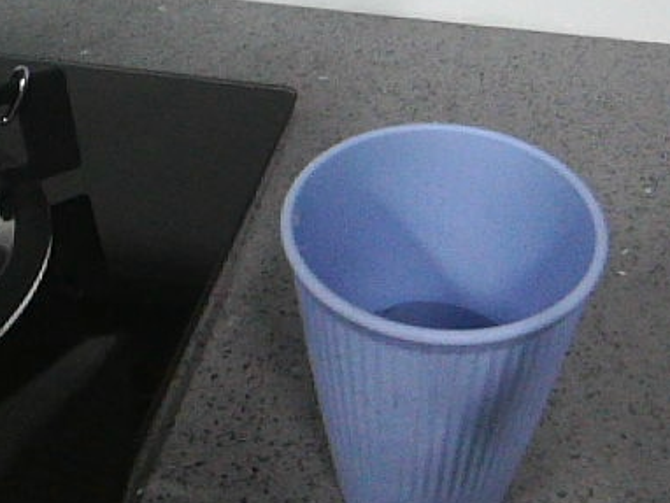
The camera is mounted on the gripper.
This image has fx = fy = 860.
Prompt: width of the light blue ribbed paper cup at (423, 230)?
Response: Somewhere near 73 mm.

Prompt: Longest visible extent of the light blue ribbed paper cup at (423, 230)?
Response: That's around 114 mm.

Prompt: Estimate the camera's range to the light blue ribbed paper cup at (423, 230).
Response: Around 266 mm.

